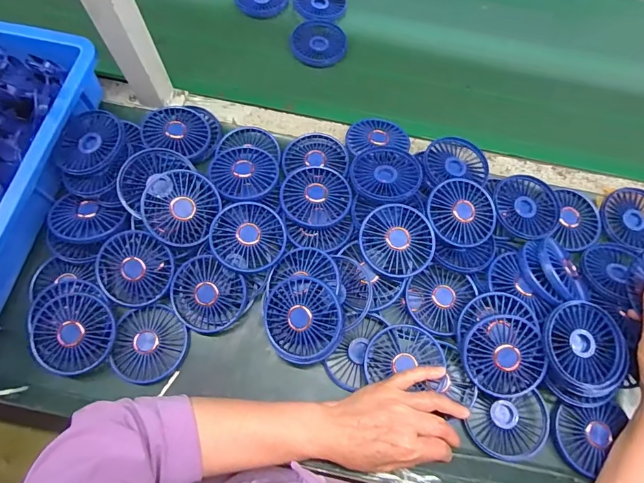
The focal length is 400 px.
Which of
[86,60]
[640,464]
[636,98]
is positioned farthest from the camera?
[636,98]

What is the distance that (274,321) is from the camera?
45.2 centimetres

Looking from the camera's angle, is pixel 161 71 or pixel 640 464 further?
pixel 161 71

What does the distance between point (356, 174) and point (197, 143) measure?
0.218 m

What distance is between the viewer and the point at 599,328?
1.449ft

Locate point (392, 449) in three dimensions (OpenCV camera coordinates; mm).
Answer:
(67, 198, 384)

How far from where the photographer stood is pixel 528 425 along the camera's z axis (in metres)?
0.451

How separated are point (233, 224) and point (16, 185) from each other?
0.240 metres

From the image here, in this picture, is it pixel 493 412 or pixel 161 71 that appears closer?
pixel 493 412

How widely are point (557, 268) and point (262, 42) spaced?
531 millimetres

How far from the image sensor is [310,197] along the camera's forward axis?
0.492 meters

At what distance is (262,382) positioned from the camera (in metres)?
0.455

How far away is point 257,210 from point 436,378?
0.908 feet

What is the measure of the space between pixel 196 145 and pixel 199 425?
13.48 inches

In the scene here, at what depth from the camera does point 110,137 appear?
495mm

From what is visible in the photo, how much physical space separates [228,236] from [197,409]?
18.9cm

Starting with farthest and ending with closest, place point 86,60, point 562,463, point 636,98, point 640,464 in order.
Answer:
point 636,98 > point 86,60 > point 562,463 > point 640,464

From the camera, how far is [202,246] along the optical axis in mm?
476

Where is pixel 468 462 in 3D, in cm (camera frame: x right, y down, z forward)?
(15.8, 23.8, 43.4)

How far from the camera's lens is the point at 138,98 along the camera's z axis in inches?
22.33

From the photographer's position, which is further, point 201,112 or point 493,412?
point 201,112

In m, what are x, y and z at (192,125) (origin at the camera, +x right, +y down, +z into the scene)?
(-0.175, -0.157, 0.546)

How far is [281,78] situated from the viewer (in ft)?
2.171
